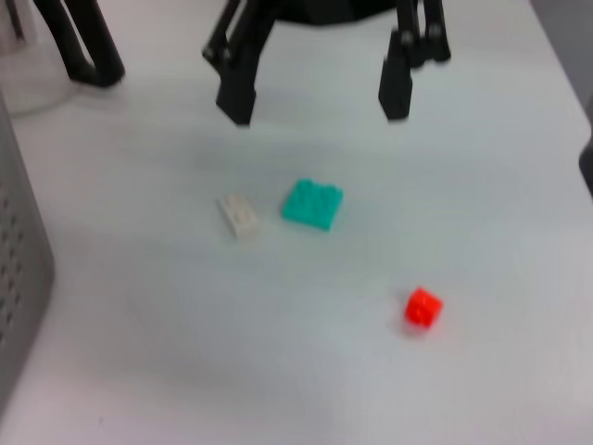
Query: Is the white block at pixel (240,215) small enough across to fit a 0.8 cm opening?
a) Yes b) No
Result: b
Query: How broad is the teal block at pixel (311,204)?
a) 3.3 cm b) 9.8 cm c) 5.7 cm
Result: a
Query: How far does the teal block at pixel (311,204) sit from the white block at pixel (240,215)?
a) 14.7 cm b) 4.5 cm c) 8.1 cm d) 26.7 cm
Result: b
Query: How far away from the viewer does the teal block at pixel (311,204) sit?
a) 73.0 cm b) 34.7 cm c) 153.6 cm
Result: b
